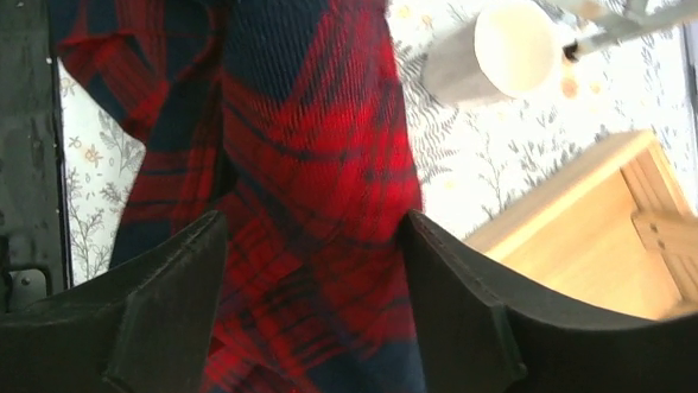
you're the gripper. is the plaid cloth near (279, 78) less than 80 mm from your fingertips? True or false?
true
My fingers vs the white cup near (506, 55): how far apart, left to right in millimetres?
About 153 mm to the right.
Ignoring left-right and up-down, how far ahead of the fingers along the approach axis is the white cup near (506, 55) in millimetres?
About 228 mm along the axis.
